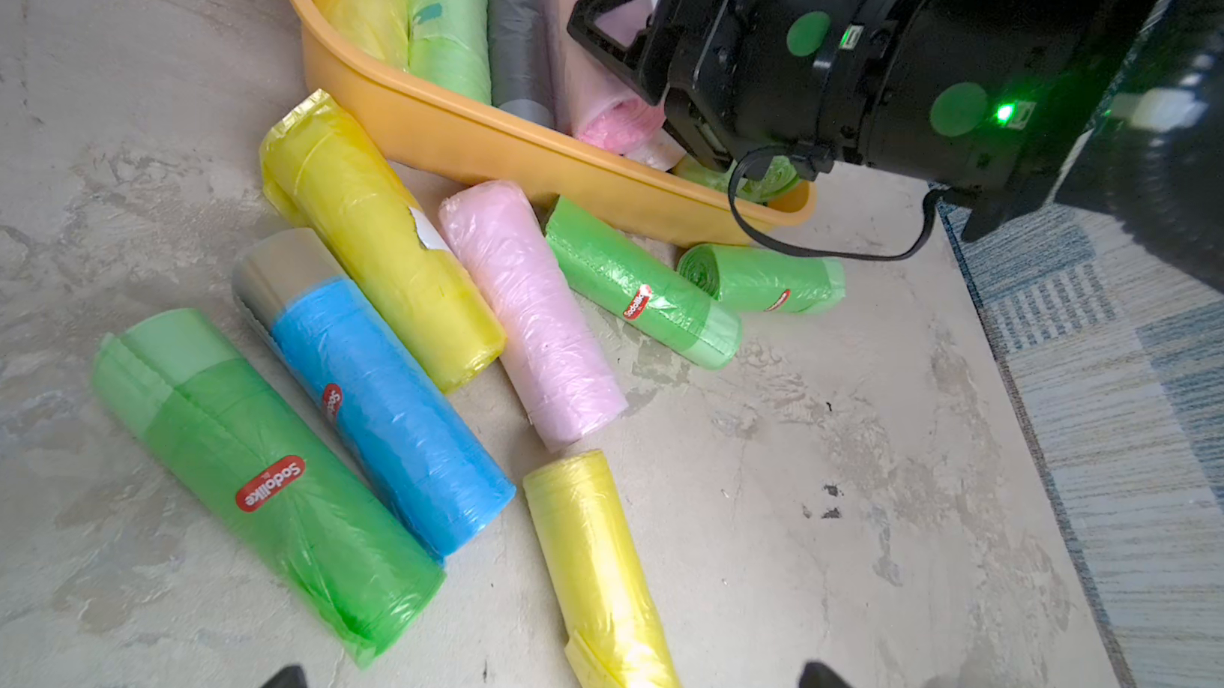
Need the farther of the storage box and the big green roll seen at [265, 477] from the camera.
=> storage box
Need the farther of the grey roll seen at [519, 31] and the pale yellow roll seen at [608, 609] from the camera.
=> grey roll
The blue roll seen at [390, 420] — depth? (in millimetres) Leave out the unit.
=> 211
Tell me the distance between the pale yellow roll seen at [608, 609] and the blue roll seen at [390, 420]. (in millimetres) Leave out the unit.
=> 126
